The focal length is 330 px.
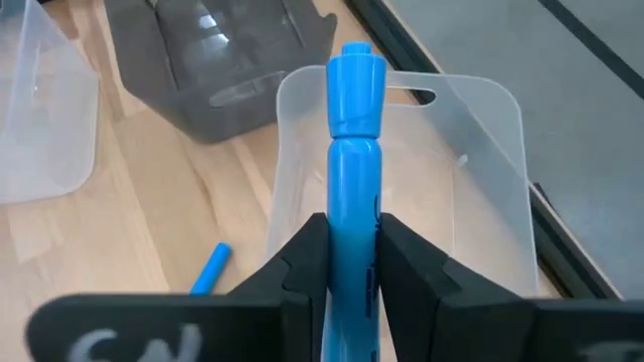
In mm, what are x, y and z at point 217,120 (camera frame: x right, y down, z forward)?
(-77, -44, 240)

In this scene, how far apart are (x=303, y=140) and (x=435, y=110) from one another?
0.347 feet

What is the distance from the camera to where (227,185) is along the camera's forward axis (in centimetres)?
26.0

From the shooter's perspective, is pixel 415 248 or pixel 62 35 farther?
pixel 62 35

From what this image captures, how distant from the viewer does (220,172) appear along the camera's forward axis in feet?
0.867

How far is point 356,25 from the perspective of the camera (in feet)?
1.017

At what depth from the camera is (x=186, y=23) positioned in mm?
313

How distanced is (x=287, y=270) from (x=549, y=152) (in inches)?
54.62

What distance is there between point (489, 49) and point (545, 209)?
1324 mm

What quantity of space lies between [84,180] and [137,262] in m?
0.085

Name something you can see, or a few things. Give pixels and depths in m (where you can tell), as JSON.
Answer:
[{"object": "blue marker", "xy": [354, 151], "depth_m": 0.097}, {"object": "clear container", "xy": [423, 191]}]

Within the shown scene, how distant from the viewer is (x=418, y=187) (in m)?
0.257

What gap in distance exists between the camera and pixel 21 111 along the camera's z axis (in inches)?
7.80

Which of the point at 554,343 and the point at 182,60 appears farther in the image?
the point at 182,60

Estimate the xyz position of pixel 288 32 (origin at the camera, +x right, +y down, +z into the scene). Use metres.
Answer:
(-0.032, -0.140, 0.308)

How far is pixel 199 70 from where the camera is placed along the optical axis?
0.296 metres

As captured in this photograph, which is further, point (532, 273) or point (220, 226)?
point (220, 226)

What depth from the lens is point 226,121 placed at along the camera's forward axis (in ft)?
0.802
